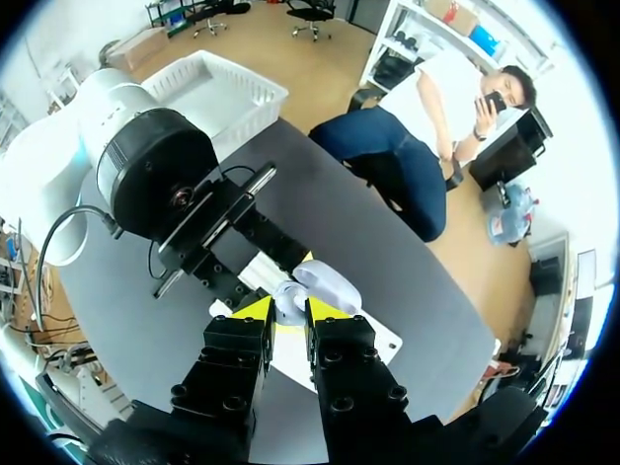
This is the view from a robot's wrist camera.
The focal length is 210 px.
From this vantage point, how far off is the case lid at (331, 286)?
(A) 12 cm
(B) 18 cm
(A) 12 cm
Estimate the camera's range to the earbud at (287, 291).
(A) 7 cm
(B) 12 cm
(B) 12 cm
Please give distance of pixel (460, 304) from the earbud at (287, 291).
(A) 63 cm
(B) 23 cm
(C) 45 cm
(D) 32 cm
(C) 45 cm
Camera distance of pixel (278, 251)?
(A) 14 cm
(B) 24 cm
(A) 14 cm
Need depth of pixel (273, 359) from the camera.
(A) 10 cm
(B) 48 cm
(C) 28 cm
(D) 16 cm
(C) 28 cm
